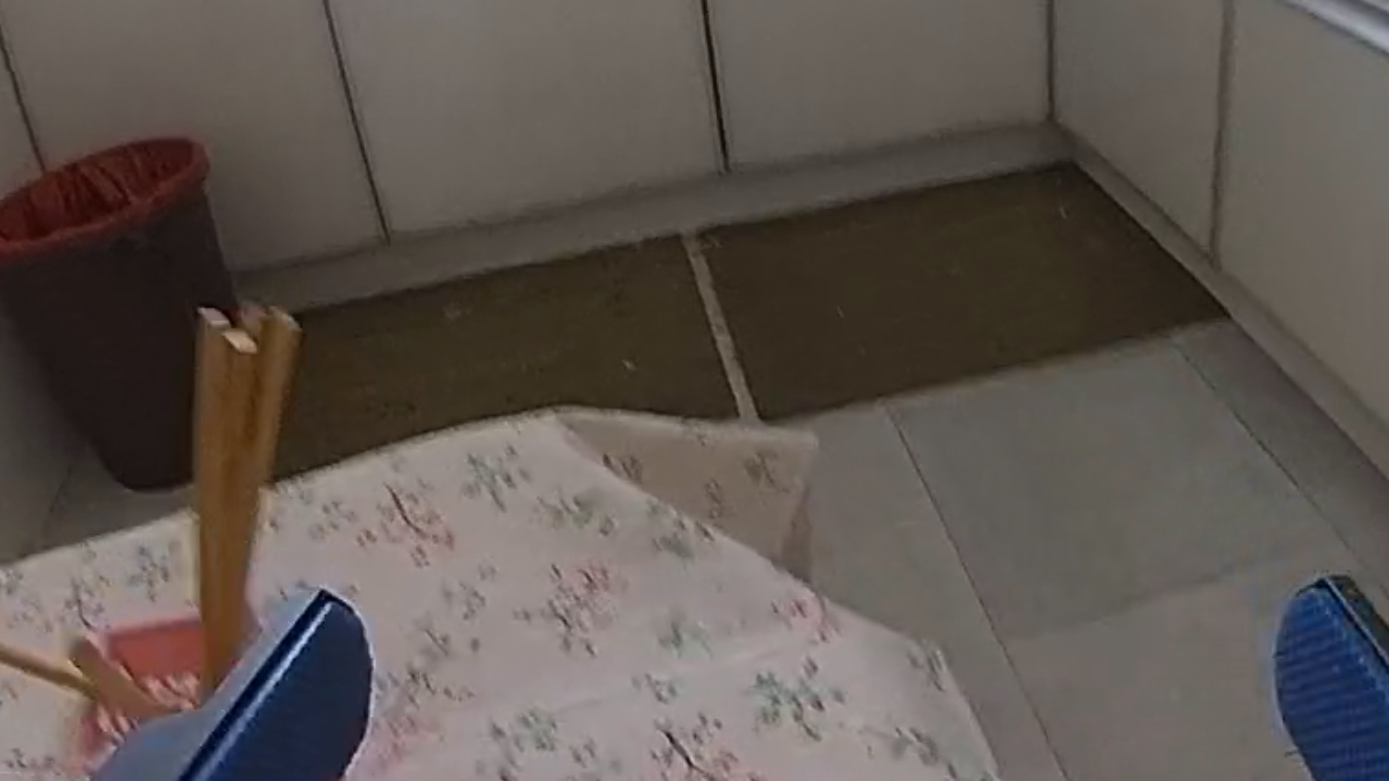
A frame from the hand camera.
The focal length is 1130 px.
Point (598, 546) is 0.0cm above the table.
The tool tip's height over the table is 27.9cm.
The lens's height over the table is 37.7cm.
